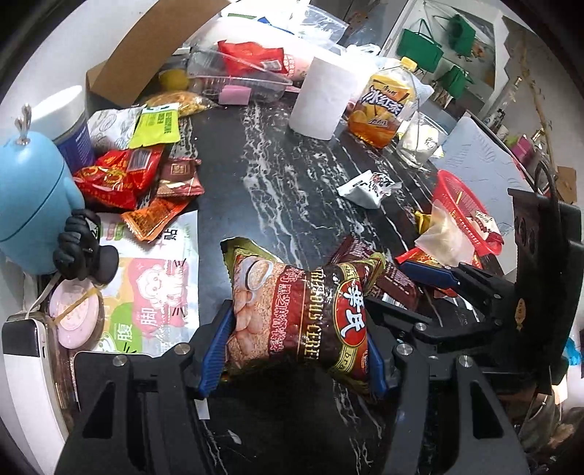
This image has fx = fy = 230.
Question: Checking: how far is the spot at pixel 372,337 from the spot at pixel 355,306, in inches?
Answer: Just about 0.7 inches.

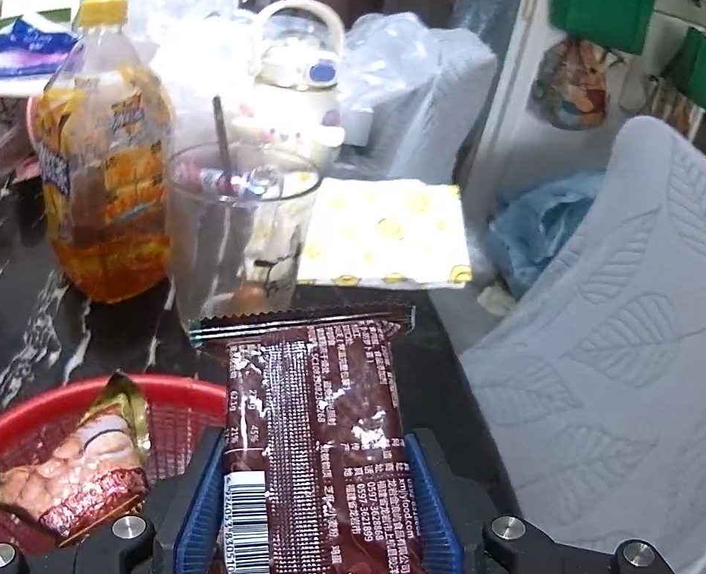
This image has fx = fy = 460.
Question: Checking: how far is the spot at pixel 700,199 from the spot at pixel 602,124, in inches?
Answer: Just about 63.9 inches.

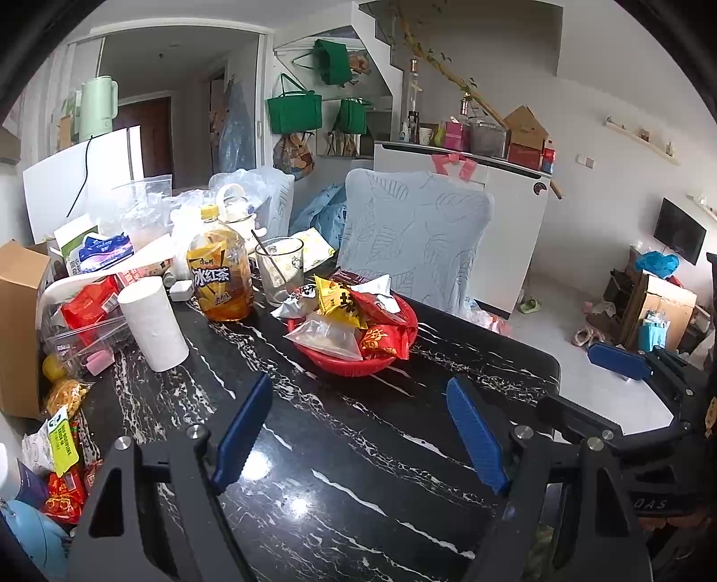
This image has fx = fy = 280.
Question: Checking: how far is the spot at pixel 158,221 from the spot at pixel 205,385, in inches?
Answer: Just about 18.9 inches.

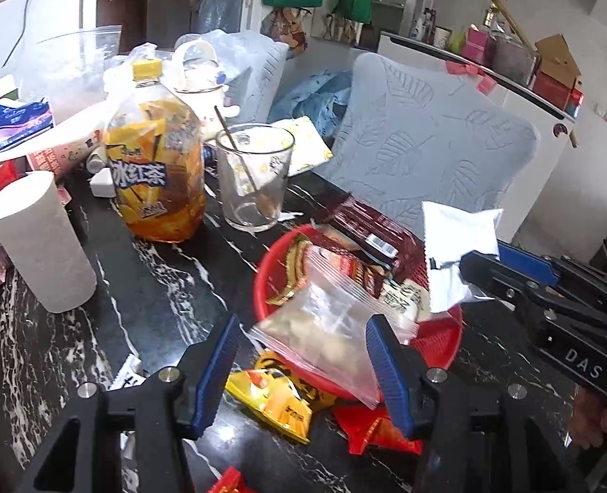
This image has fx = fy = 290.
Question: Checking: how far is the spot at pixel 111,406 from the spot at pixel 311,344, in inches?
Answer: Just about 4.7 inches.

